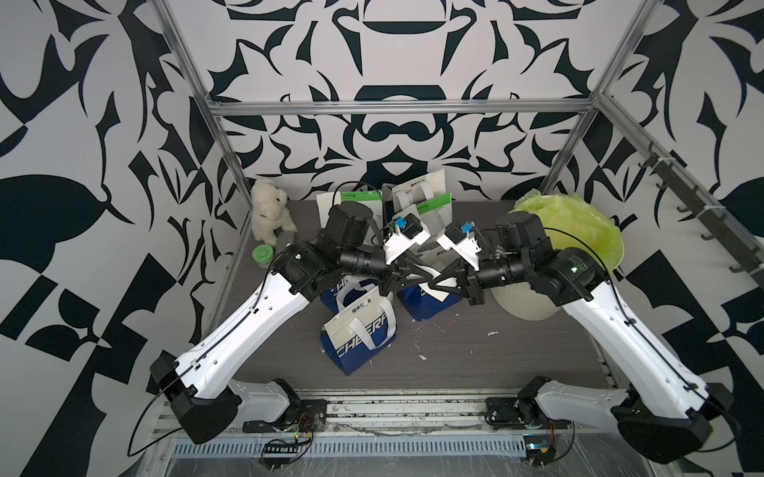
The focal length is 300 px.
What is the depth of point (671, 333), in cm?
71.0
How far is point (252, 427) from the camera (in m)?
0.734
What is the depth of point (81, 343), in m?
0.557
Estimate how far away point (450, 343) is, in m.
0.879
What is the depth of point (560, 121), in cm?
102.8
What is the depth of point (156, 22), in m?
0.764
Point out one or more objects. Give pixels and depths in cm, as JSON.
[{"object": "white plush bear toy", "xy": [270, 212], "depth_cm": 97.9}]
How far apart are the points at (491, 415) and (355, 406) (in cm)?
33.9
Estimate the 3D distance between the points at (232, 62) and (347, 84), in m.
0.332
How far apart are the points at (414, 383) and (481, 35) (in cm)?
96.3
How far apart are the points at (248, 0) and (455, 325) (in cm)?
104.8
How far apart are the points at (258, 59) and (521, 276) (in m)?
0.892
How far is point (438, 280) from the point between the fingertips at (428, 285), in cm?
3.0
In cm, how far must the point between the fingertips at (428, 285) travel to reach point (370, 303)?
16.5
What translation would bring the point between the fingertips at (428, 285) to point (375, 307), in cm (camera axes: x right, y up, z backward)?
-11.0, -7.1, -11.1
